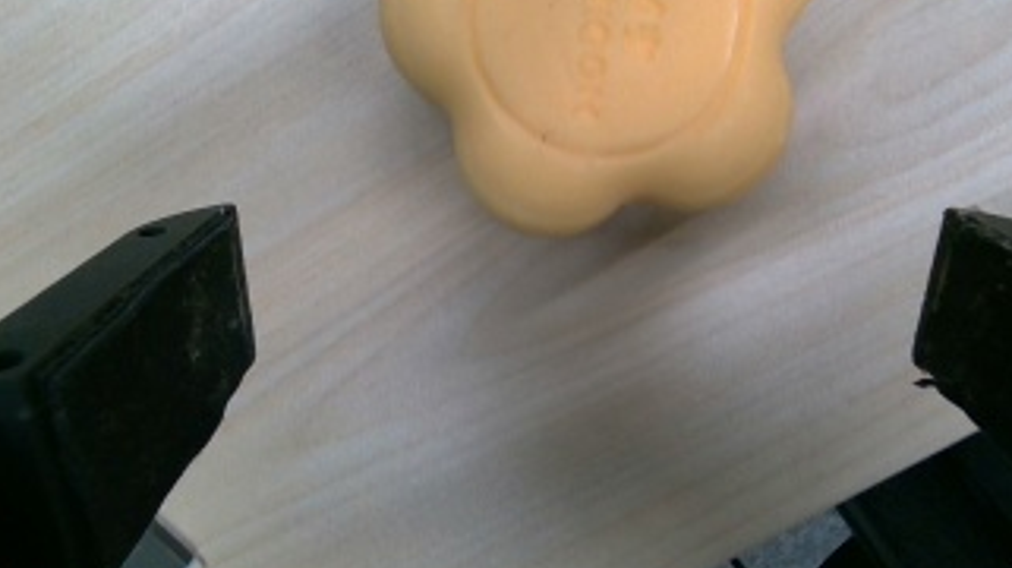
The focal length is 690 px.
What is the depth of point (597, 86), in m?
0.095
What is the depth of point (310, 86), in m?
0.132
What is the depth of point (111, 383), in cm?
6.5
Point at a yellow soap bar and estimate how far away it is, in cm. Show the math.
Location: (594, 1)
Endpoints: (389, 42), (780, 42)
Apparent size = 780 − 389 = 391 px
Actual size ≈ 5.6 cm
Distance from the camera = focal length × actual size ÷ apparent size = 690 × 5.6 ÷ 391 = 9.9 cm
